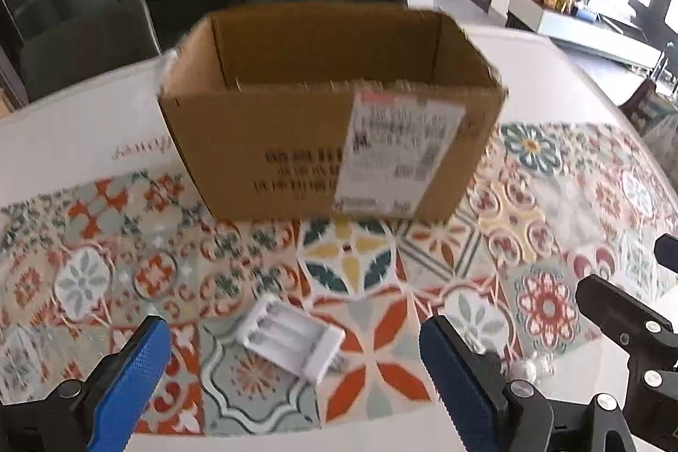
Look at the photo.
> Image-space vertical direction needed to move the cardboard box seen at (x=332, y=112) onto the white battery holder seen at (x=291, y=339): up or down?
down
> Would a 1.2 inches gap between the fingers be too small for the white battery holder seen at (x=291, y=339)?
yes
